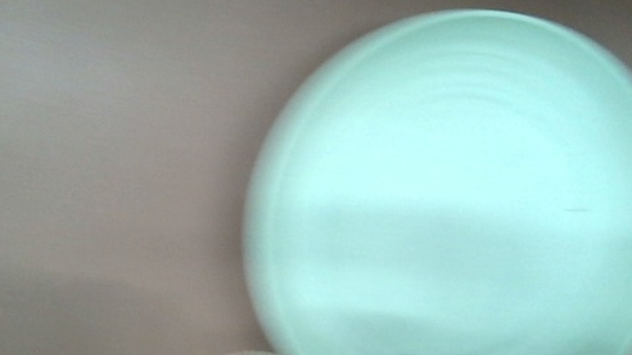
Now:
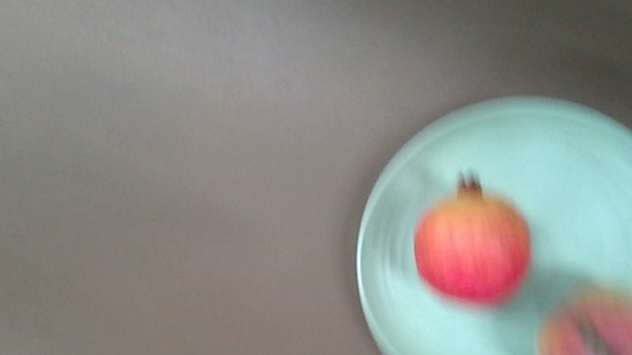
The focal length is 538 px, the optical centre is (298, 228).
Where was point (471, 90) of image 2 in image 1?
[347, 21]
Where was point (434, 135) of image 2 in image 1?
[318, 92]
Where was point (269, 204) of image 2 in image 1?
[113, 254]
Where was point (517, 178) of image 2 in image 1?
[435, 121]
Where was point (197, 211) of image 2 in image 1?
[2, 299]
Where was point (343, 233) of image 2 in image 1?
[232, 262]
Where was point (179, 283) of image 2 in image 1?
out of view
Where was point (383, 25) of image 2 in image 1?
out of view
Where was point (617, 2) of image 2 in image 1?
out of view
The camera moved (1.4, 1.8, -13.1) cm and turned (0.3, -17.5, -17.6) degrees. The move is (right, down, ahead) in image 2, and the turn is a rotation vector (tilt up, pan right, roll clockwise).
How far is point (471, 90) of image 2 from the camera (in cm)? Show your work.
In image 1: (347, 21)
Lens distortion: small
Without the rotation = (347, 21) rotated by (-0.3, 17.5, 17.6) degrees = (589, 58)
Disparity in x = 589 - 471 = 118 px
Pixels from centre = 589 - 298 = 291 px
Depth = (focal length * move right - pixels from centre * move ahead) / disparity = (538 * 1.4 - 291 * (-13.1)) / 118 = (753.2 - (-3812.1)) / 118 = 4565.3 / 118 = 38.7 cm
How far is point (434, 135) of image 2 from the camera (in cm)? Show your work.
In image 1: (318, 92)
Lens distortion: small
Without the rotation = (318, 92) rotated by (-0.3, 17.5, 17.6) degrees = (531, 125)
Disparity in x = 531 - 434 = 97 px
Pixels from centre = 531 - 298 = 233 px
Depth = (focal length * move right - pixels from centre * move ahead) / disparity = (538 * 1.4 - 233 * (-13.1)) / 97 = (753.2 - (-3052.3)) / 97 = 3805.5 / 97 = 39.2 cm
